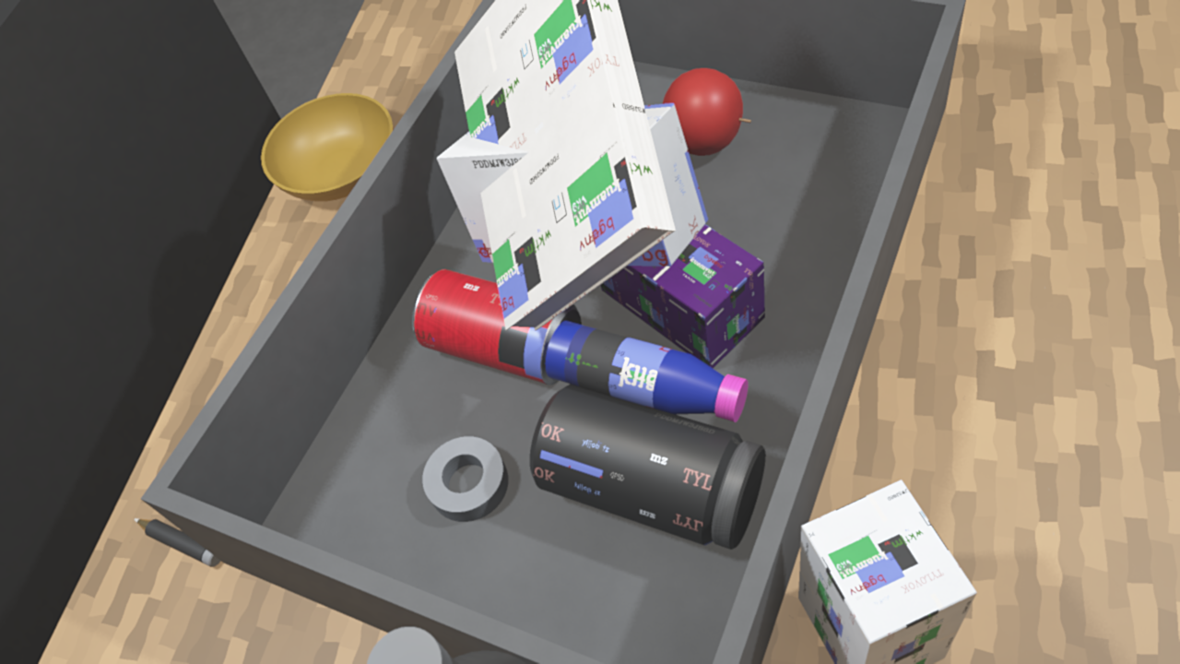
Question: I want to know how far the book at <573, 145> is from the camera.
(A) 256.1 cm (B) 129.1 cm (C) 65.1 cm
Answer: (C) 65.1 cm

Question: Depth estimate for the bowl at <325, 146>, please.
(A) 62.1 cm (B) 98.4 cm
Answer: (B) 98.4 cm

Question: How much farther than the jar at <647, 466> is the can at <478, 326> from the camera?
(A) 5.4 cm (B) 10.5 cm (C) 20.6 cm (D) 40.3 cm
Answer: (B) 10.5 cm

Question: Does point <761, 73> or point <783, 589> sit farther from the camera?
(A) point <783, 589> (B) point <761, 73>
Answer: (B) point <761, 73>

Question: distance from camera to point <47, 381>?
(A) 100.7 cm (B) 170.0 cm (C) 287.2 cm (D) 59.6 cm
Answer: (A) 100.7 cm

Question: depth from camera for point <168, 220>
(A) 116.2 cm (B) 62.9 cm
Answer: (A) 116.2 cm

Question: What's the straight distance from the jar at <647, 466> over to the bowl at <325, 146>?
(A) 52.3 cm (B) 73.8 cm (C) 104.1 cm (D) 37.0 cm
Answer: (A) 52.3 cm

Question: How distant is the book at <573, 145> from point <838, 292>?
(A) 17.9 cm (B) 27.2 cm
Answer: (B) 27.2 cm

